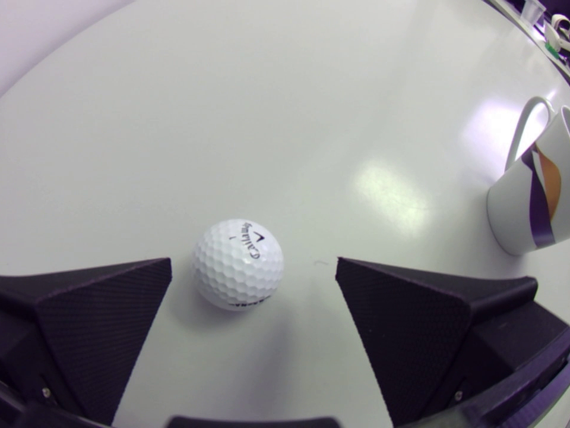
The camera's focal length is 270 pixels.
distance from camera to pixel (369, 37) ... 0.24 meters
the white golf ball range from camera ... 0.11 meters
